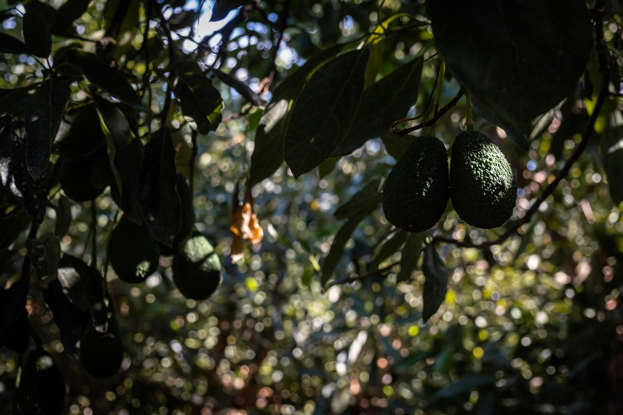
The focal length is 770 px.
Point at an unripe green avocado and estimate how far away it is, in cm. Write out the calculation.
Location: (481, 181)
Opposite edges: (468, 130), (492, 226)
Size in pixels = √((492 - 468)² + (226 - 130)²) = 99 px
Actual size ≈ 9.3 cm
Distance from the camera = focal length · actual size / size in pixels = 770 · 9.3 / 99 = 72.3 cm
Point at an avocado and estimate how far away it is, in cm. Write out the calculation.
Location: (418, 186)
Opposite edges: (405, 229), (431, 137)
Size in pixels = √((431 - 405)² + (229 - 137)²) = 96 px
Actual size ≈ 9.2 cm
Distance from the camera = focal length · actual size / size in pixels = 770 · 9.2 / 96 = 73.8 cm
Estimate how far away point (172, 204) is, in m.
0.89
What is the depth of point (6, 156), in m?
0.85
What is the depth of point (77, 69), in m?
0.89
